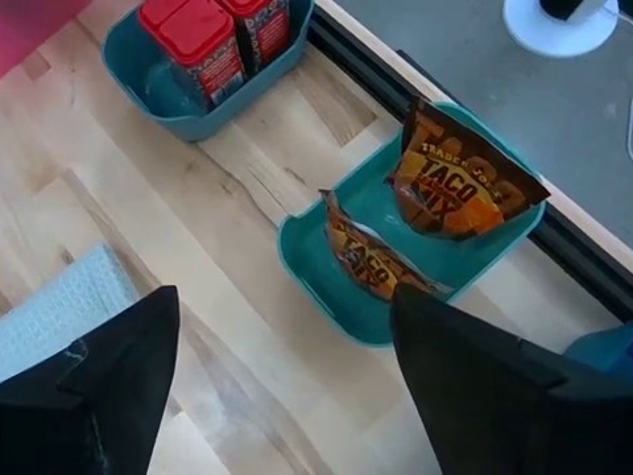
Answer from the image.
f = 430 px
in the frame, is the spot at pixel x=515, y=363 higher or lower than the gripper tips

lower

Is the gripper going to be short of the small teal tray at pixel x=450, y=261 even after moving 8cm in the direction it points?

yes

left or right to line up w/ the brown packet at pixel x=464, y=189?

right

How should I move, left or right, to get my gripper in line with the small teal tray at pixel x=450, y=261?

right

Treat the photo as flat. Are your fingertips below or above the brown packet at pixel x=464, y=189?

below

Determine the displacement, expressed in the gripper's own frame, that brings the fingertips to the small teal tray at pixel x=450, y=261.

12.9cm right, then 6.9cm down, then 18.4cm forward

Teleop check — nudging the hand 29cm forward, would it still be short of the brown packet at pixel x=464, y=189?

no

